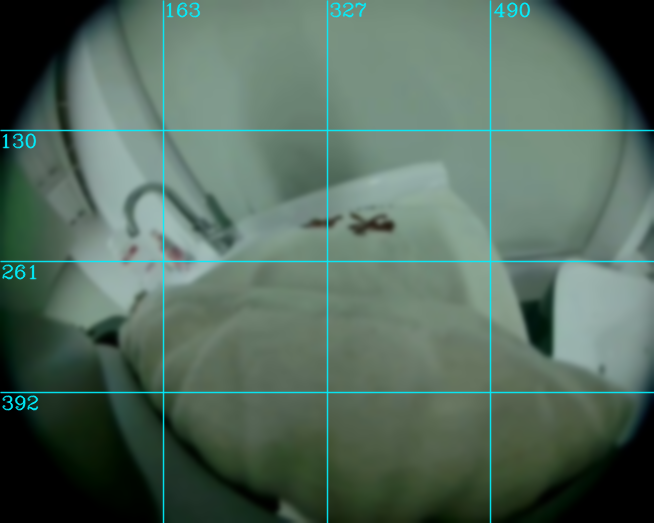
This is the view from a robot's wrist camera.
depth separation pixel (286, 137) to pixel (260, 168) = 2.9 in
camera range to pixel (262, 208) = 19.5 in
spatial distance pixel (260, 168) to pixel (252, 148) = 2.3 in
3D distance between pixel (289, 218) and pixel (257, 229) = 4.0 in
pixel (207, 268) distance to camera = 14.5 in
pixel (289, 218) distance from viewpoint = 13.3 in
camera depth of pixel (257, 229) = 14.5 in
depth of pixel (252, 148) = 13.6 in
